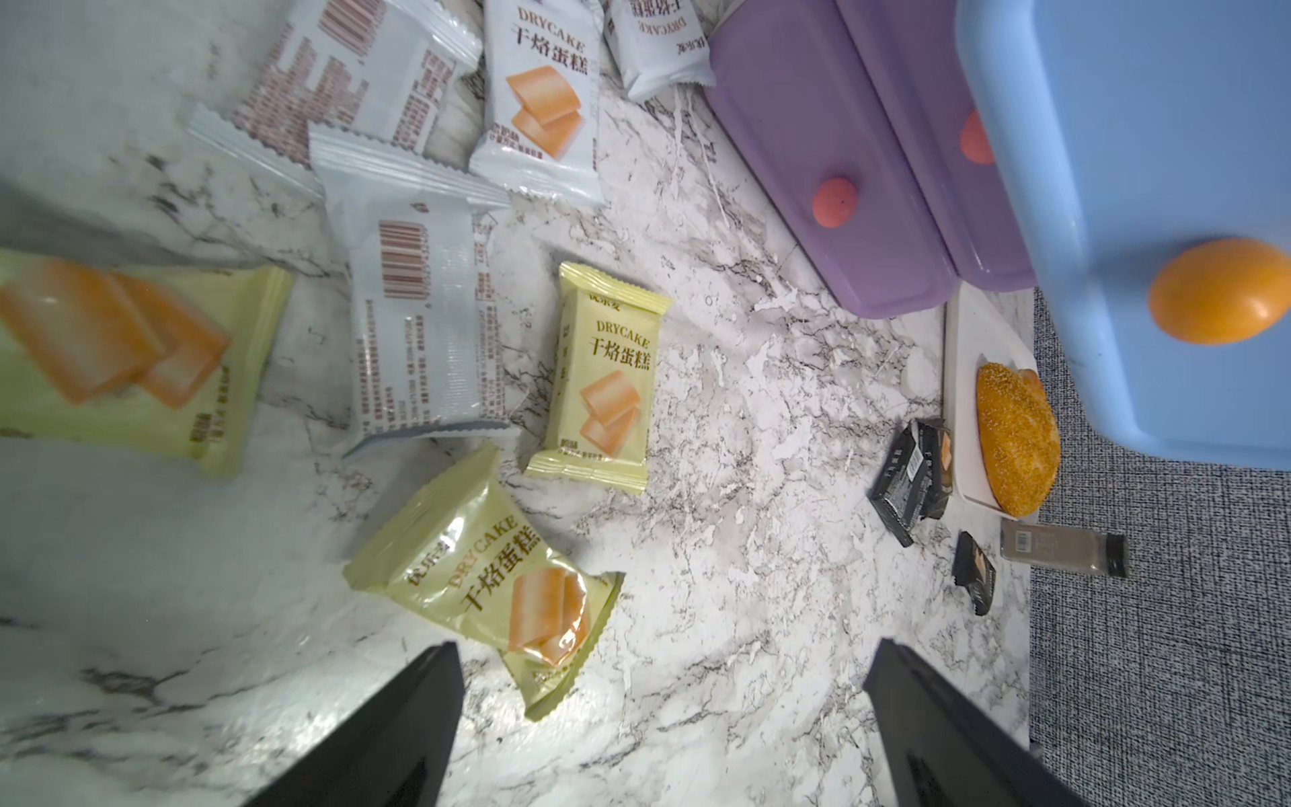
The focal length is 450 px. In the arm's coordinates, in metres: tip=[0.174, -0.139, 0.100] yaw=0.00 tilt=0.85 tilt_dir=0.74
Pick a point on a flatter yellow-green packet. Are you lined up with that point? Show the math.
Flatter yellow-green packet: pixel (459, 559)
Where the gripper would land if lowered vertically: (524, 587)
Offset right in the picture ≈ -0.019 m
Offset up in the picture ≈ 0.010 m
Picture right, in the arm's axes = (cos(yaw), sin(yaw)) = (cos(0.00), sin(0.00)) = (1.000, 0.000)
Picture up, in the arm's axes = (-sin(yaw), cos(yaw)) = (0.000, 1.000)
Move = offset right × picture right + offset up × picture up = -0.019 × (1.000, 0.000) + 0.010 × (0.000, 1.000) = (-0.019, 0.010) m
New position = tip + move = (0.174, -0.139) + (-0.019, 0.010) = (0.155, -0.129) m
Length of the move = √((-0.019)² + 0.010²) = 0.021 m
Lined up (within 0.02 m)? 0.021 ≥ 0.02, so no
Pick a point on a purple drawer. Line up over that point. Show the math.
Purple drawer: pixel (795, 102)
Where the gripper would land if lowered vertically: (524, 587)
Offset right in the picture ≈ 0.130 m
Offset up in the picture ≈ 0.202 m
Picture right, in the arm's axes = (cos(yaw), sin(yaw)) = (cos(0.00), sin(0.00)) = (1.000, 0.000)
Picture up, in the arm's axes = (-sin(yaw), cos(yaw)) = (0.000, 1.000)
Move = offset right × picture right + offset up × picture up = 0.130 × (1.000, 0.000) + 0.202 × (0.000, 1.000) = (0.130, 0.202) m
New position = tip + move = (0.174, -0.139) + (0.130, 0.202) = (0.304, 0.063) m
Length of the move = √(0.130² + 0.202²) = 0.240 m
Lined up before the move (within 0.02 m)? 0.240 ≥ 0.02, so no
